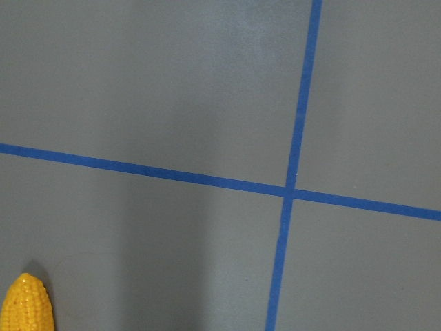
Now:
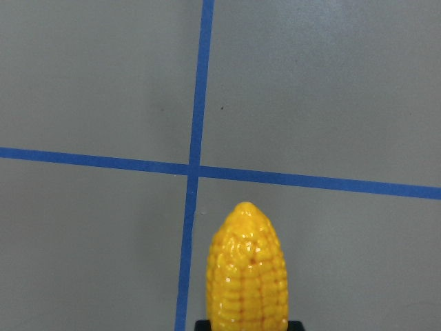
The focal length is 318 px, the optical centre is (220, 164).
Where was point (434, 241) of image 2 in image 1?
[98, 202]
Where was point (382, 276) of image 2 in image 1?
[57, 230]
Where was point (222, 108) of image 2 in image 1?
out of view
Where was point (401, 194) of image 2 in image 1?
[74, 162]
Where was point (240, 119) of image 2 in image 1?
out of view
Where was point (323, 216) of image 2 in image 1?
[14, 178]
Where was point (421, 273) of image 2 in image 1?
[87, 228]
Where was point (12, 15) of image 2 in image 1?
out of view
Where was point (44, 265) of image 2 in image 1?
out of view
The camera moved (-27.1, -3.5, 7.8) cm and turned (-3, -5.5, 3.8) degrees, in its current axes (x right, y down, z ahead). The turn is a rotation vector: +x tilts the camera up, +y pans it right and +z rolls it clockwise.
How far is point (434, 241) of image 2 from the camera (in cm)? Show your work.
Same point in image 1: (98, 202)
Lens distortion: small
Without the rotation = (98, 202) rotated by (3, 5.5, -3.8) degrees = (135, 191)
Disparity in x = 135 − 434 = -299 px
Pixels from centre = 135 − 220 = -85 px
Depth = (focal length × move right − pixels from centre × move ahead) ÷ disparity = (318 × (-27.1) − (-85) × 7.8) ÷ (-299) = (-8617.8 − (-663)) ÷ (-299) = -7954.8 ÷ (-299) = 26.6 cm
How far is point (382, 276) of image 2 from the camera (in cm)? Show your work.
Same point in image 1: (57, 230)
Lens distortion: small
Without the rotation = (57, 230) rotated by (3, 5.5, -3.8) degrees = (99, 220)
Disparity in x = 99 − 382 = -283 px
Pixels from centre = 99 − 220 = -121 px
Depth = (focal length × move right − pixels from centre × move ahead) ÷ disparity = (318 × (-27.1) − (-121) × 7.8) ÷ (-283) = (-8617.8 − (-943.8)) ÷ (-283) = -7674 ÷ (-283) = 27.1 cm
